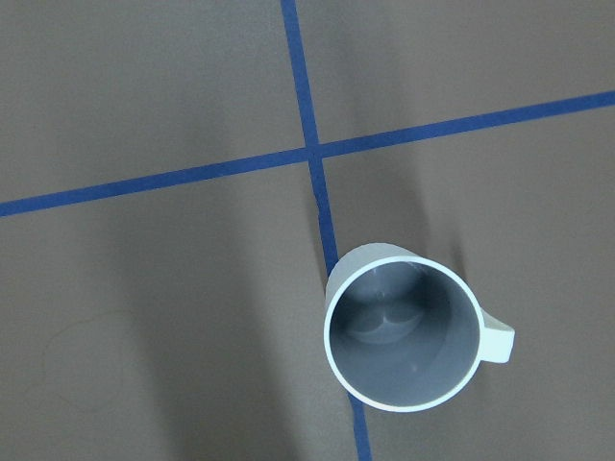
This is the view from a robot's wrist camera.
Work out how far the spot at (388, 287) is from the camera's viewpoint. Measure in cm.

About 32.5 cm.

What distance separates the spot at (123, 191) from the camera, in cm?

It's 32.6 cm away.

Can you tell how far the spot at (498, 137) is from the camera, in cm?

I'd say 31.8 cm.

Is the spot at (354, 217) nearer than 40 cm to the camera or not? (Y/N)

Y

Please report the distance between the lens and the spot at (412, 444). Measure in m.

0.337 m or so.

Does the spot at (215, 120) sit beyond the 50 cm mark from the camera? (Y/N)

N

